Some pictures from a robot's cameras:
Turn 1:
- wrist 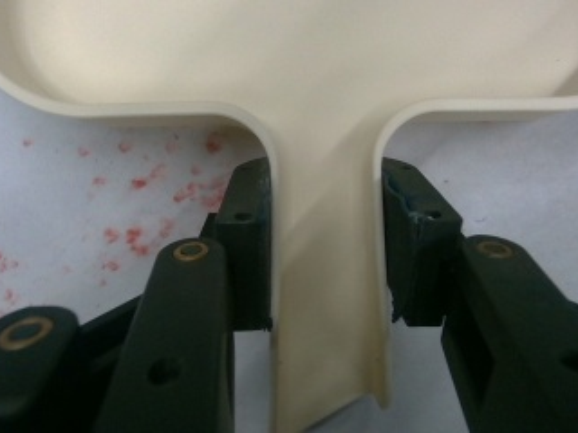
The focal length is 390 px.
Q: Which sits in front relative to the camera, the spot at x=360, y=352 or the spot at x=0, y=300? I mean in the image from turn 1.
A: the spot at x=360, y=352
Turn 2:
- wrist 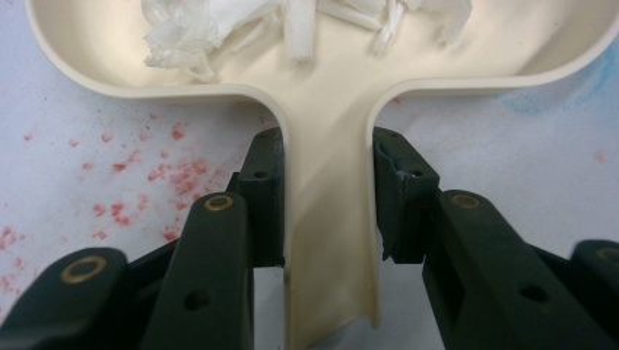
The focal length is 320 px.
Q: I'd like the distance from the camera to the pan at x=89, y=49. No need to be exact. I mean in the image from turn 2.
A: 4 inches
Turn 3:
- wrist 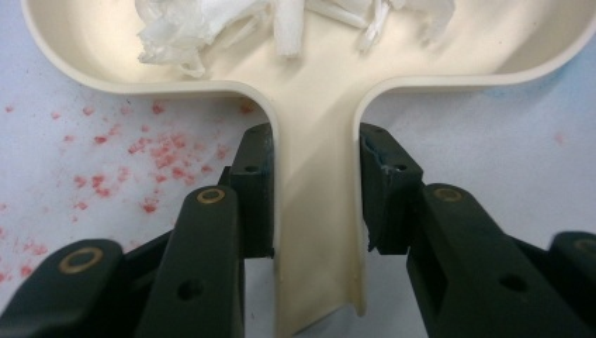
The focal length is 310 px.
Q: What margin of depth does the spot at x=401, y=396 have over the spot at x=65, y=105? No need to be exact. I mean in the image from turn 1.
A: 1 inch
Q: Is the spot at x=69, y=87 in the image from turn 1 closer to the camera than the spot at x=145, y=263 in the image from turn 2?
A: no
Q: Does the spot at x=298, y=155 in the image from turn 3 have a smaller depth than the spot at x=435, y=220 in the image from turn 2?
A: no
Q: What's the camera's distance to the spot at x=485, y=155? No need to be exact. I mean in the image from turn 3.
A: 4 inches
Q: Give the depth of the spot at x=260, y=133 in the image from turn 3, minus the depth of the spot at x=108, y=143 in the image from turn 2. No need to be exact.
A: -1 inch
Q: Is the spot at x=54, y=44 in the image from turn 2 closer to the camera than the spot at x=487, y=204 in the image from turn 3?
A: yes
